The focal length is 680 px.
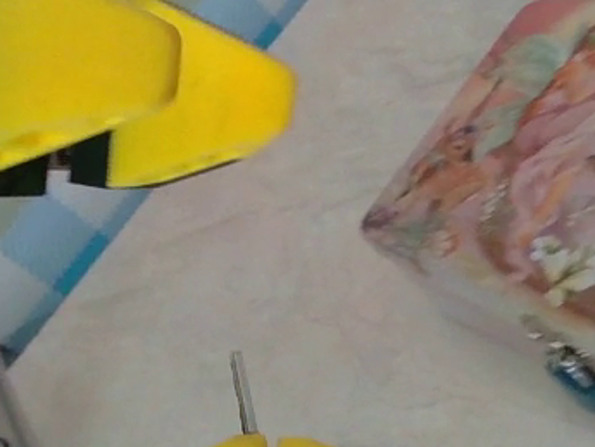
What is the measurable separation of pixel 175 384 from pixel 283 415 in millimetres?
123

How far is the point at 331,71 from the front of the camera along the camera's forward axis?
0.67 metres

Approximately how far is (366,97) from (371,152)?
7.5cm

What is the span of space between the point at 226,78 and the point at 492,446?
0.847ft

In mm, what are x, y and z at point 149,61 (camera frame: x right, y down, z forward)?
(-27, -29, 120)

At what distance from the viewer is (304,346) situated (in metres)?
0.47

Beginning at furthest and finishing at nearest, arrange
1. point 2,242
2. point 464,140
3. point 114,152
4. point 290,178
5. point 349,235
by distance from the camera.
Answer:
1. point 2,242
2. point 290,178
3. point 349,235
4. point 464,140
5. point 114,152

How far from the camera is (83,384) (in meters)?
0.61

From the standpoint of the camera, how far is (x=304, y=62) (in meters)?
0.72

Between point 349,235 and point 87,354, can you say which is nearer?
point 349,235

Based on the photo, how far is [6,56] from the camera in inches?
4.35

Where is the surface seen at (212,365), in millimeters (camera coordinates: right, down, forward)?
(-65, 108, 518)

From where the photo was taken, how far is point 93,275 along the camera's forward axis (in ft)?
2.37

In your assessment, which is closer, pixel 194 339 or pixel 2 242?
pixel 194 339

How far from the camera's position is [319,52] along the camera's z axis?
0.71 metres

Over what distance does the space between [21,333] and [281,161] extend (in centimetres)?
40.6

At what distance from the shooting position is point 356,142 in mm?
576

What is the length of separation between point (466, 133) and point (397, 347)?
0.14m

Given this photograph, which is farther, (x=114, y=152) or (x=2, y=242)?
(x=2, y=242)

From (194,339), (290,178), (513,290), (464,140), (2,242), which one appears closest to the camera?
(513,290)

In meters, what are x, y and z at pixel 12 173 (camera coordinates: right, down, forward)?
(-0.078, -0.014, 0.181)

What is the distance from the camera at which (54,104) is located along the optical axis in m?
0.12
